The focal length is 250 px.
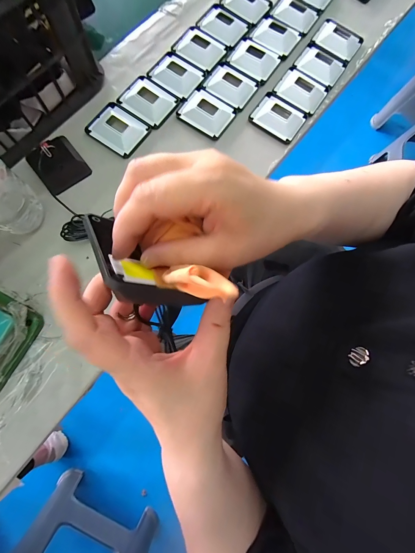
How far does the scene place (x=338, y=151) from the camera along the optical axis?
1.50 metres

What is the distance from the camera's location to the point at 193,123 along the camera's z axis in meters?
0.39

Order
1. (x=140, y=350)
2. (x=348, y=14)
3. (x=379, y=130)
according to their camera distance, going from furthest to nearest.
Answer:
1. (x=379, y=130)
2. (x=348, y=14)
3. (x=140, y=350)

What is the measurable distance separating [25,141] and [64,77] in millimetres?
107

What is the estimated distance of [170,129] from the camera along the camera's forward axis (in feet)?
1.30

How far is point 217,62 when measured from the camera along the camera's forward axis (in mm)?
424

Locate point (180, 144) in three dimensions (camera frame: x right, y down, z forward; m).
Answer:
(-0.042, -0.208, 0.394)

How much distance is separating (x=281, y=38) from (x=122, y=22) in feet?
1.56

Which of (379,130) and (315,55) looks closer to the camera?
(315,55)

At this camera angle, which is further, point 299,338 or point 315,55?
point 315,55

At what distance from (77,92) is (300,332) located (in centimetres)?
46.4

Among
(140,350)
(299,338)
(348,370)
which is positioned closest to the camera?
(140,350)

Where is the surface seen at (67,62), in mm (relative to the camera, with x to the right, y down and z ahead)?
(-194, -295, 346)

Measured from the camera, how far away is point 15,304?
297 millimetres

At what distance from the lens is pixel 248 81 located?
0.41 m

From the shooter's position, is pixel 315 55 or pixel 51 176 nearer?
pixel 51 176

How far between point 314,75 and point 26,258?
1.769 feet

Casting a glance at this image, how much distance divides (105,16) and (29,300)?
75.5 cm

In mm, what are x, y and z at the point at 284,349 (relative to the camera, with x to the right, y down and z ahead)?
(72, 68, 233)

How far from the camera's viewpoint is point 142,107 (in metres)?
0.39

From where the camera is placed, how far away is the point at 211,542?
184 mm

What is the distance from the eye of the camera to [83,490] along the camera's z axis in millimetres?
926

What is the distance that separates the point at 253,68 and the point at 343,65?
16.9 cm
